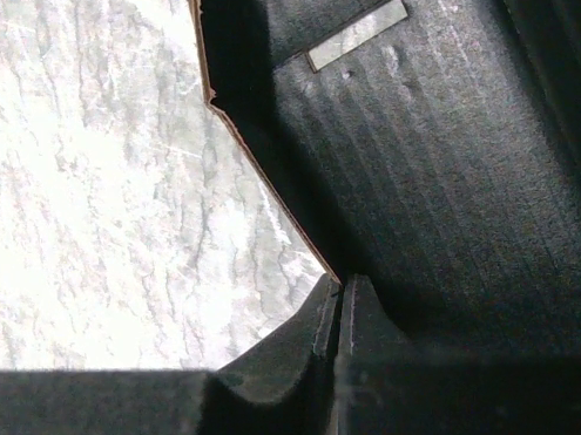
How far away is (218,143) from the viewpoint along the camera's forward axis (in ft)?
0.542

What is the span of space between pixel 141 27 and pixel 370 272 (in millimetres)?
103

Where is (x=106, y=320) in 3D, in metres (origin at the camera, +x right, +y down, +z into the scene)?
(-0.070, 0.040, 0.209)

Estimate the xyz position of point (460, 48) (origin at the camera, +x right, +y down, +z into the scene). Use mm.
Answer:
(42, -42, 123)

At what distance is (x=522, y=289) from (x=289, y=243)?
7.2 cm

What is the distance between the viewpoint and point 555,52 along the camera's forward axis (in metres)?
0.114

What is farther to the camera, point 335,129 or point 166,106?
point 166,106

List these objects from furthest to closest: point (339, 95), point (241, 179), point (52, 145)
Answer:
1. point (52, 145)
2. point (241, 179)
3. point (339, 95)

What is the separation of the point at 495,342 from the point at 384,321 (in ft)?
0.179

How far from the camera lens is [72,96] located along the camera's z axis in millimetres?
185

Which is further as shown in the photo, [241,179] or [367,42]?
[241,179]

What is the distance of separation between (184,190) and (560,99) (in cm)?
11.8

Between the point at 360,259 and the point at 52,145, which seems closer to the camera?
the point at 360,259

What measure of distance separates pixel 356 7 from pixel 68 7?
98 millimetres

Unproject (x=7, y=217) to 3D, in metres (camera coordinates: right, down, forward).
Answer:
(-0.109, 0.000, 0.215)

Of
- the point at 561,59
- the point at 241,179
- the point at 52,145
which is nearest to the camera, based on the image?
the point at 561,59

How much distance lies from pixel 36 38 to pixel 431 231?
0.146 metres

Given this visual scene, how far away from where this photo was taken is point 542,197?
0.123 metres

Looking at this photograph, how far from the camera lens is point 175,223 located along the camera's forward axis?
0.595 ft

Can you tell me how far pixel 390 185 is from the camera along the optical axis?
140mm

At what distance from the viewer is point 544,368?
3.2cm

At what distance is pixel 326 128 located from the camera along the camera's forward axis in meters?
0.144

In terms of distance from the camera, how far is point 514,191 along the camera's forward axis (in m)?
0.126
